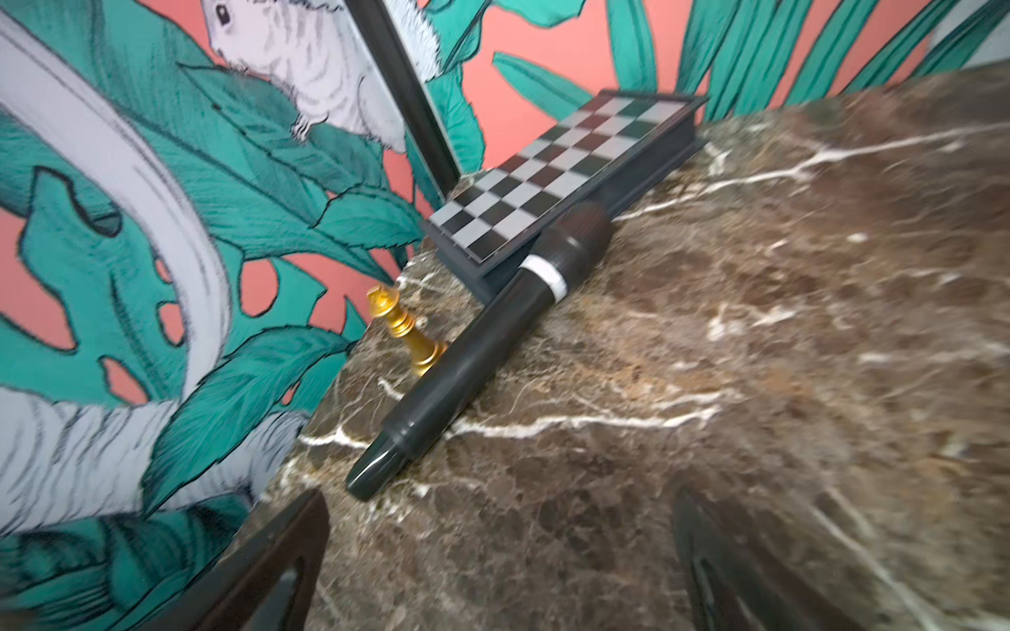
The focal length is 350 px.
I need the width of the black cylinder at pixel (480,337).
Roughly 3.2 cm.
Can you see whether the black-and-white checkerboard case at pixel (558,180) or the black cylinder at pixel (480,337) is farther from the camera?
The black-and-white checkerboard case.
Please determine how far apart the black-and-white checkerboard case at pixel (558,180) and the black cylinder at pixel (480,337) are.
Roughly 15.5 cm.
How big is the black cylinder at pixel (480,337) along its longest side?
Roughly 23.3 cm.
